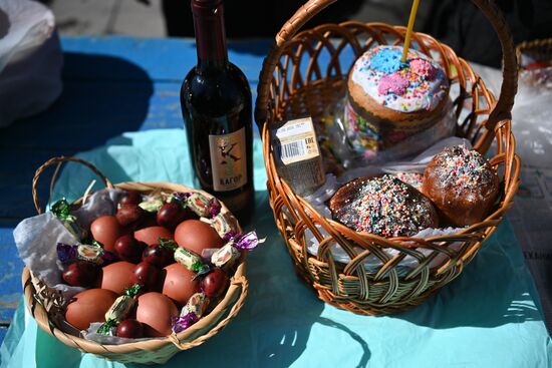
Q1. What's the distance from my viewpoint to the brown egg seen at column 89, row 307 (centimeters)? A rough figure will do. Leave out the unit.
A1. 75

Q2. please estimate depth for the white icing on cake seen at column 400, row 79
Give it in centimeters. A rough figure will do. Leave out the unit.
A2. 85

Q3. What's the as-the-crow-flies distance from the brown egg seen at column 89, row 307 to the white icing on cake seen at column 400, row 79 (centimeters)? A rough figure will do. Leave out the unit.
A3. 41

